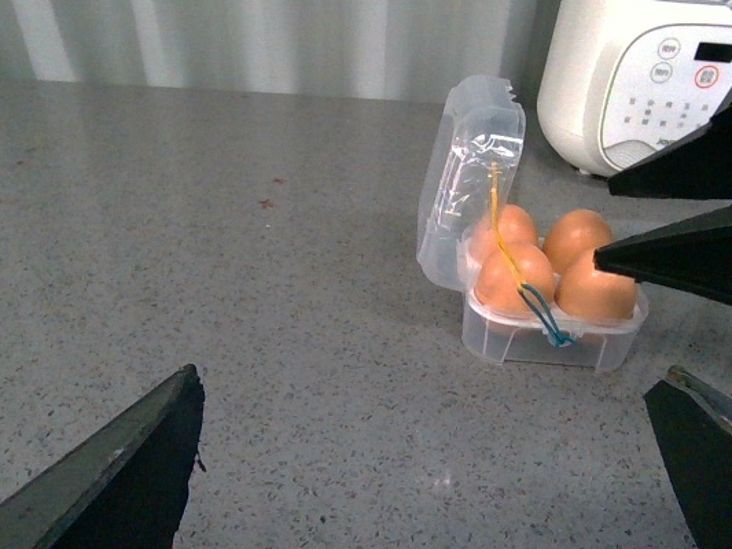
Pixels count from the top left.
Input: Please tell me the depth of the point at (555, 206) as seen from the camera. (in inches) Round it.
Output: Roughly 19in.
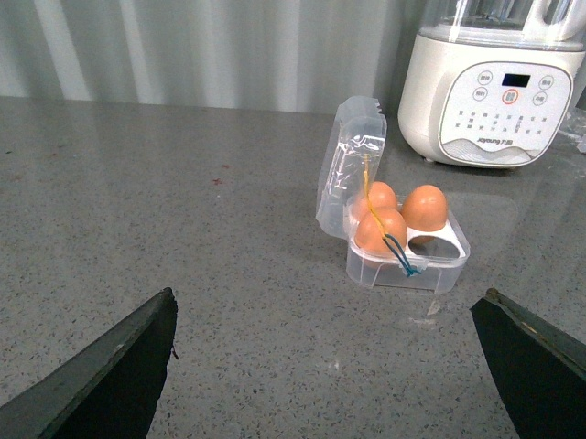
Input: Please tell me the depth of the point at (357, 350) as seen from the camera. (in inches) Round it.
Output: Roughly 10in.
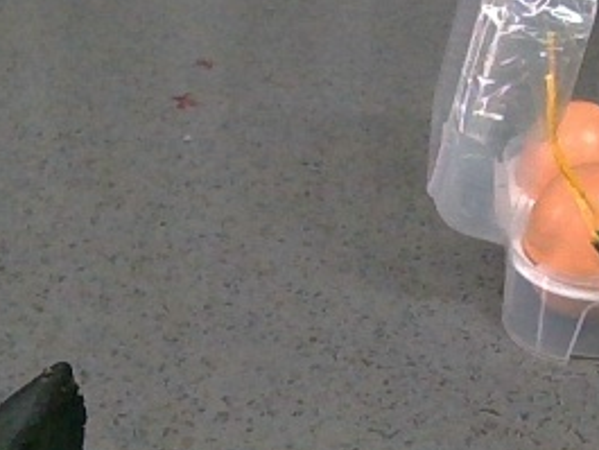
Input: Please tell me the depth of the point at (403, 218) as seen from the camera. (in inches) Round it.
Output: Roughly 15in.
